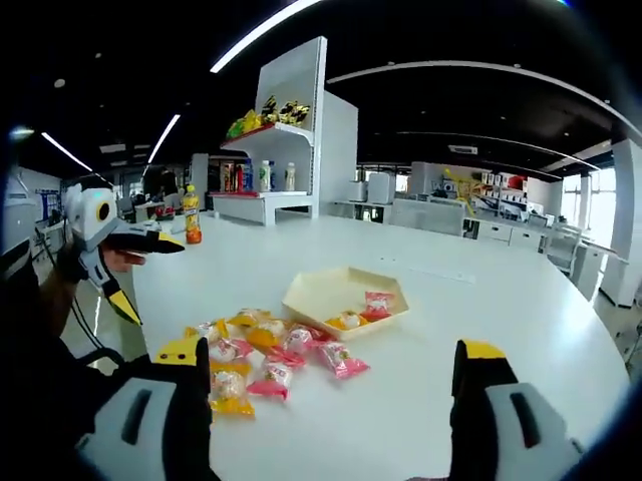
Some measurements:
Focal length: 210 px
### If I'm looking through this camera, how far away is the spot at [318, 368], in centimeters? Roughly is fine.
22 cm

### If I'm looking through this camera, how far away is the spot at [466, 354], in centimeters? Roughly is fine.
7 cm

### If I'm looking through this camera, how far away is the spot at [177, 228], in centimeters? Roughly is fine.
92 cm

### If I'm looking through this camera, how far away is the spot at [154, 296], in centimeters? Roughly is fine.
31 cm

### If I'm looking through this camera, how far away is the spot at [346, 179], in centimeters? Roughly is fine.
338 cm

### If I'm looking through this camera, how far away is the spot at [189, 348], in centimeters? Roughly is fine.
7 cm

